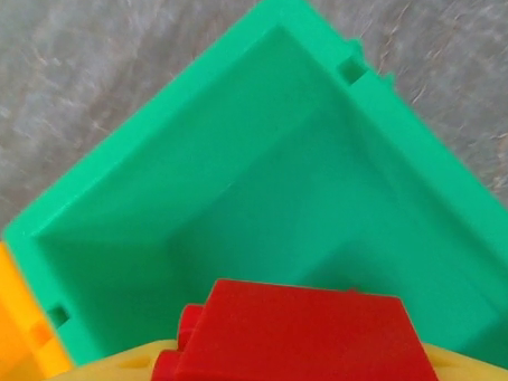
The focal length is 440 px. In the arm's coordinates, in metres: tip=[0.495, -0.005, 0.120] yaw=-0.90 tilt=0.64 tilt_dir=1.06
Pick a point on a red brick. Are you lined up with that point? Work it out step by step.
Red brick: at (295, 379)
Spot straight below the gripper: (290, 360)
Error right in the picture: about 0.011 m
Error up in the picture: about 0.006 m, ignoring height (the point only appears below the landing spot because of the viewpoint)
Picture right, in the arm's axes = (cos(yaw), sin(yaw)) = (cos(-0.90), sin(-0.90)) = (0.622, -0.783)
Picture up, in the arm's axes = (-sin(yaw), cos(yaw)) = (0.783, 0.622)
Move = error right * picture right + error up * picture up = 0.011 * (0.622, -0.783) + 0.006 * (0.783, 0.622) = (0.012, -0.005) m
New position = tip + move = (0.495, -0.005) + (0.012, -0.005) = (0.507, -0.010) m
Distance to move = sqrt(0.012^2 + (-0.005)^2) = 0.013 m
Lined up (within 0.02 m)? 0.013 < 0.02, so yes
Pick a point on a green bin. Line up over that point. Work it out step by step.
Green bin: at (452, 200)
Spot straight below the gripper: (290, 360)
Error right in the picture: about 0.036 m
Error up in the picture: about 0.036 m
Picture right, in the arm's axes = (cos(yaw), sin(yaw)) = (cos(-0.90), sin(-0.90)) = (0.622, -0.783)
Picture up, in the arm's axes = (-sin(yaw), cos(yaw)) = (0.783, 0.622)
Move = error right * picture right + error up * picture up = 0.036 * (0.622, -0.783) + 0.036 * (0.783, 0.622) = (0.051, -0.006) m
New position = tip + move = (0.495, -0.005) + (0.051, -0.006) = (0.546, -0.011) m
Distance to move = sqrt(0.051^2 + (-0.006)^2) = 0.051 m
Lined up before the move (within 0.02 m)? 0.051 >= 0.02, so no
